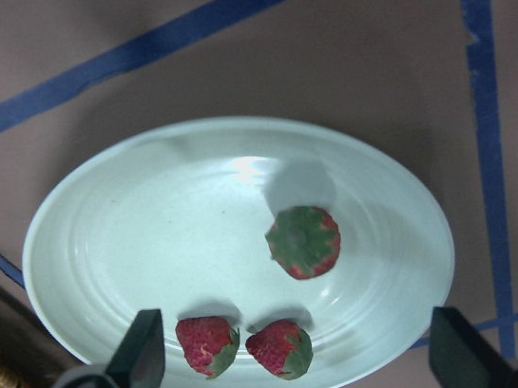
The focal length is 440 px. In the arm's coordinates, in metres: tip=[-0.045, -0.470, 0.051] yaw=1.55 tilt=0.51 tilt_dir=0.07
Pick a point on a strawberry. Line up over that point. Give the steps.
Strawberry: at (209, 341)
Spot straight below the gripper: (285, 221)
Gap right in the image ≈ -0.041 m
Gap up in the image ≈ -0.072 m
Image right, in the arm's axes = (cos(yaw), sin(yaw)) = (cos(1.55), sin(1.55)) = (0.021, 1.000)
Image up, in the arm's axes = (-sin(yaw), cos(yaw)) = (-1.000, 0.021)
Move = gap right · image right + gap up · image up = -0.041 · (0.021, 1.000) + (-0.072) · (-1.000, 0.021) = (0.071, -0.043) m
Goal = tip + move = (-0.045, -0.470) + (0.071, -0.043) = (0.026, -0.513) m
Length of the move = √(0.071² + (-0.043)²) = 0.083 m
Lined up already (within 0.02 m)? 0.083 ≥ 0.02, so no
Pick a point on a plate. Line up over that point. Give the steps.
Plate: at (158, 224)
Spot straight below the gripper: (285, 221)
Gap right in the image ≈ -0.058 m
Gap up in the image ≈ -0.001 m
Image right, in the arm's axes = (cos(yaw), sin(yaw)) = (cos(1.55), sin(1.55)) = (0.021, 1.000)
Image up, in the arm's axes = (-sin(yaw), cos(yaw)) = (-1.000, 0.021)
Move = gap right · image right + gap up · image up = -0.058 · (0.021, 1.000) + (-0.001) · (-1.000, 0.021) = (0.000, -0.058) m
Goal = tip + move = (-0.045, -0.470) + (0.000, -0.058) = (-0.045, -0.528) m
Length of the move = √(0.000² + (-0.058)²) = 0.058 m
Lined up already (within 0.02 m)? 0.058 ≥ 0.02, so no
